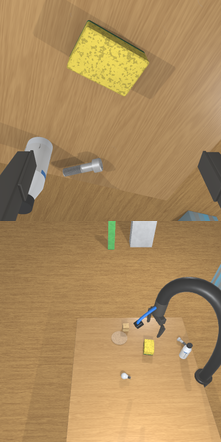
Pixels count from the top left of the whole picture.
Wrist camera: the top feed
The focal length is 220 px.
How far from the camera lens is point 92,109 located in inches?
14.13

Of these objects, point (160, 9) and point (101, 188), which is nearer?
point (160, 9)

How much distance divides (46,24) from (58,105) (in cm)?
12.2

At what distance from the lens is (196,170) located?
55.62 inches

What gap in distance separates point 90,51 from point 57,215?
1653 millimetres

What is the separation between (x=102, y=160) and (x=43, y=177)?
12.6 cm

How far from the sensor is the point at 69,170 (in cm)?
41.5

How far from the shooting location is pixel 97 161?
405 mm

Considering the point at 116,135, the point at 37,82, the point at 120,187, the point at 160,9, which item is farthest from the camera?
the point at 120,187

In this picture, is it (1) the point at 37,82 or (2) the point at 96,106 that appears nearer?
(1) the point at 37,82

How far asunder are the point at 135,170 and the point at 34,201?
4.378ft

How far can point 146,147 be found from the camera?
41.0 centimetres

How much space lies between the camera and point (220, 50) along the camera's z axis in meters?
0.313

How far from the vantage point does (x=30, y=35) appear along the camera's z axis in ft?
0.947

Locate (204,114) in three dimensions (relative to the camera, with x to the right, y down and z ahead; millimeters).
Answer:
(154, 7, 374)

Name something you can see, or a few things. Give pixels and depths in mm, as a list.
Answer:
- sponge [107,59]: 273 mm
- bolt [84,167]: 410 mm
- bottle [42,163]: 347 mm

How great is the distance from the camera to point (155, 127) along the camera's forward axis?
15.14 inches

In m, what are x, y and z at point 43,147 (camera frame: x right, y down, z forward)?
(-0.112, 0.062, 0.371)
